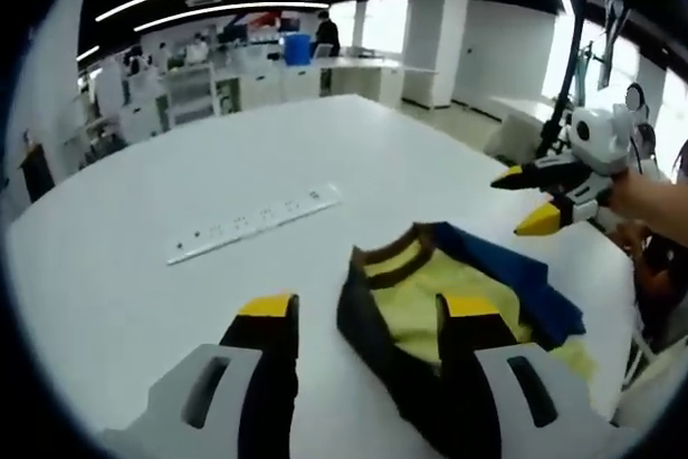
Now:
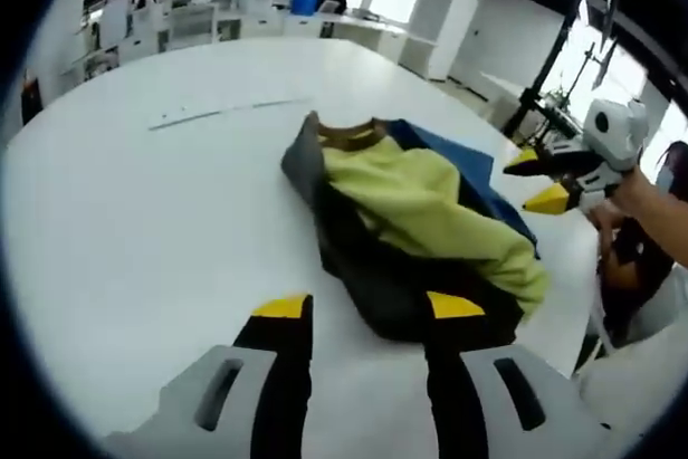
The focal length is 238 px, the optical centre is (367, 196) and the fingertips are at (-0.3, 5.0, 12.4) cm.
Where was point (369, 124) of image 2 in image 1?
[412, 232]
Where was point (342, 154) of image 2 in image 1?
[393, 288]
